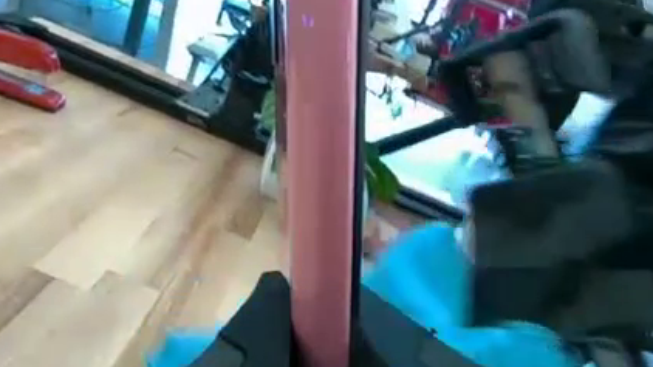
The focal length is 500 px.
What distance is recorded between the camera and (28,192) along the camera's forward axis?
15.35 inches

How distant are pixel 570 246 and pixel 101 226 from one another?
34.3 cm

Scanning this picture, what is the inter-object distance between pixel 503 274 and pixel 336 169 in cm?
12.3

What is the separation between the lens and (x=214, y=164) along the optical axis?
59.0 centimetres

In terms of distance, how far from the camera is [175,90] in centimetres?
70.4

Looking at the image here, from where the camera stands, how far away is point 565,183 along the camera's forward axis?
189 mm

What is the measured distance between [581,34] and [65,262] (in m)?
0.335

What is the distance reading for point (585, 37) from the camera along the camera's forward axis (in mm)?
219

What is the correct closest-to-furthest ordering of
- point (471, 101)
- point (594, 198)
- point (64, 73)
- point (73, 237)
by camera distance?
point (594, 198) < point (471, 101) < point (73, 237) < point (64, 73)

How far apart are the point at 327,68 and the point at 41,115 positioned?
0.545 metres

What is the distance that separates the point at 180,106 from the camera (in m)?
0.656

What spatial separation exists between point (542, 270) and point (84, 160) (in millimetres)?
432

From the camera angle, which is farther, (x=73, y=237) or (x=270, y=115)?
(x=270, y=115)

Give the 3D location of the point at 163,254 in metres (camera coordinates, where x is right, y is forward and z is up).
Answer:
(-0.135, 0.398, -0.059)

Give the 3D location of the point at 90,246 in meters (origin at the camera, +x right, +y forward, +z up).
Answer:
(-0.183, 0.366, -0.049)

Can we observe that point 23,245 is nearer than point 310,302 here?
No

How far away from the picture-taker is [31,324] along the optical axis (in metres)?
0.280

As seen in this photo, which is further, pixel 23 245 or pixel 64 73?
pixel 64 73

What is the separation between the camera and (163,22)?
4.762 feet

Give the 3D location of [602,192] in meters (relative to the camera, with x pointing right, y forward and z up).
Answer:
(0.097, 0.190, -0.004)

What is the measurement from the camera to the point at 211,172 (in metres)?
0.569

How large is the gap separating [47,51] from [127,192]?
198 mm

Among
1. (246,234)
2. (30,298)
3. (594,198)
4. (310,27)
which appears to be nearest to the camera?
(310,27)
